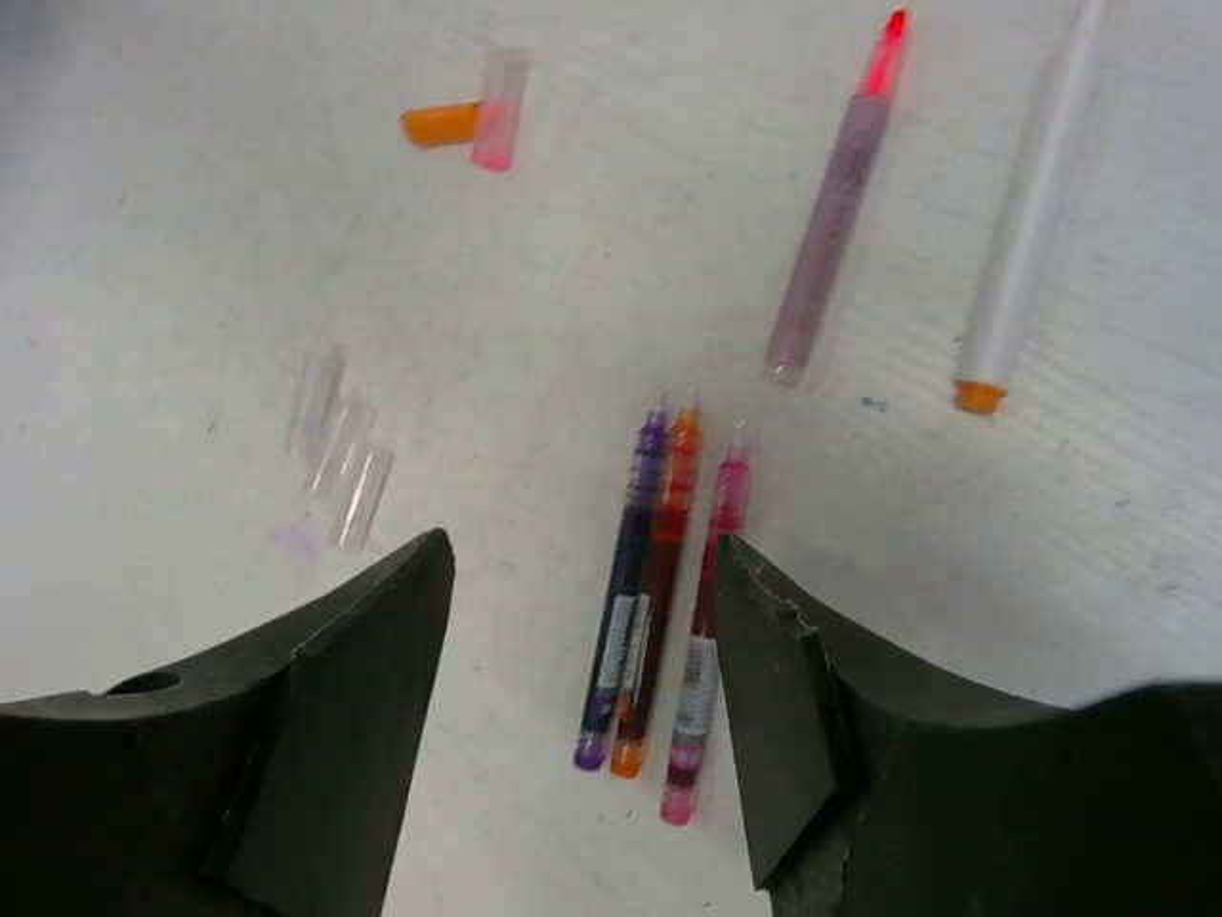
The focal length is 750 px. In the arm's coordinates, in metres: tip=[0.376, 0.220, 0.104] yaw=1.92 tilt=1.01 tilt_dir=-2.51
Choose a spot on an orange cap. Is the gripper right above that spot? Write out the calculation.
Orange cap: at (440, 125)
Spot straight below the gripper: (708, 540)
Error right in the image ~ -0.094 m
Error up in the image ~ 0.145 m
Image right, in the arm's axes = (cos(yaw), sin(yaw)) = (cos(1.92), sin(1.92)) = (-0.342, 0.940)
Image up, in the arm's axes = (-sin(yaw), cos(yaw)) = (-0.940, -0.342)
Move = error right * image right + error up * image up = -0.094 * (-0.342, 0.940) + 0.145 * (-0.940, -0.342) = (-0.104, -0.138) m
Target = tip + move = (0.376, 0.220) + (-0.104, -0.138) = (0.272, 0.082) m
Distance to move = sqrt((-0.104)**2 + (-0.138)**2) = 0.173 m
Lined up (within 0.02 m)? 0.173 >= 0.02, so no
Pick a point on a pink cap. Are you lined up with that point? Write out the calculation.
Pink cap: at (501, 107)
Spot straight below the gripper: (708, 540)
Error right in the image ~ -0.070 m
Error up in the image ~ 0.147 m
Image right, in the arm's axes = (cos(yaw), sin(yaw)) = (cos(1.92), sin(1.92)) = (-0.342, 0.940)
Image up, in the arm's axes = (-sin(yaw), cos(yaw)) = (-0.940, -0.342)
Move = error right * image right + error up * image up = -0.070 * (-0.342, 0.940) + 0.147 * (-0.940, -0.342) = (-0.114, -0.116) m
Target = tip + move = (0.376, 0.220) + (-0.114, -0.116) = (0.262, 0.104) m
Distance to move = sqrt((-0.114)**2 + (-0.116)**2) = 0.163 m
Lined up (within 0.02 m)? 0.163 >= 0.02, so no
